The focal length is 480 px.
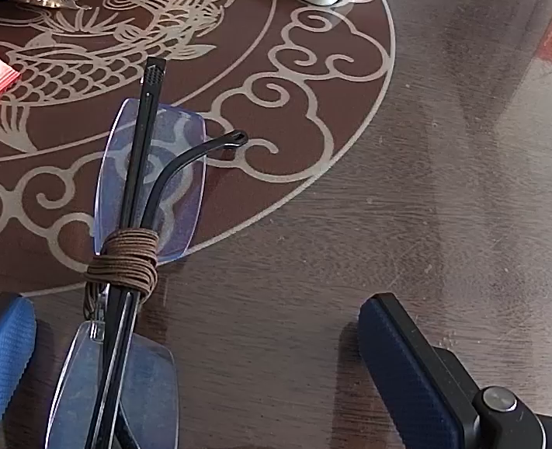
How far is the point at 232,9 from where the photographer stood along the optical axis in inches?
8.04

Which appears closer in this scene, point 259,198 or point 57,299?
point 57,299

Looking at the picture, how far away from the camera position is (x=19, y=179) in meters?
0.14

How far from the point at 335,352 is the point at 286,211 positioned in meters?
0.05

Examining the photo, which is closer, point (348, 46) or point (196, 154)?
point (196, 154)

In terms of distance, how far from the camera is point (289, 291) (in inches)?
5.36

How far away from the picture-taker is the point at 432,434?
0.264 feet

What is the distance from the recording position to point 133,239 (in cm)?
11.4

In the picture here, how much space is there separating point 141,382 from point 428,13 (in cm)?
21.8

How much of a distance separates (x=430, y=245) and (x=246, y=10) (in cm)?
13.4

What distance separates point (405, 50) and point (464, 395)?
0.17 metres

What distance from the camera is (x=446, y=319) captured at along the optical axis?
5.41 inches

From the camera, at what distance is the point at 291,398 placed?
12.0 centimetres

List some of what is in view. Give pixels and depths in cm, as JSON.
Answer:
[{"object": "dark patterned table", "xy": [494, 145], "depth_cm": 17.9}]

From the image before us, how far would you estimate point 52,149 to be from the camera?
0.492 feet

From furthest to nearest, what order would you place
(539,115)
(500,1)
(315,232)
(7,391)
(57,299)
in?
1. (500,1)
2. (539,115)
3. (315,232)
4. (57,299)
5. (7,391)

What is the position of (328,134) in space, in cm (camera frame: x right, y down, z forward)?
(1.9, -3.2, 16.9)

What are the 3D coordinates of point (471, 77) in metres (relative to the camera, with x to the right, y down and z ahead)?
(0.093, -0.064, 0.201)
